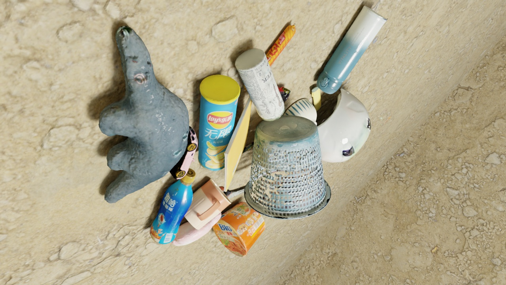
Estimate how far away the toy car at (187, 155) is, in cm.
71.2
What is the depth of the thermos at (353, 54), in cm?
89.4
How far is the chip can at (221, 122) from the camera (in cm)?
71.4
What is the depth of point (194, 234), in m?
0.96
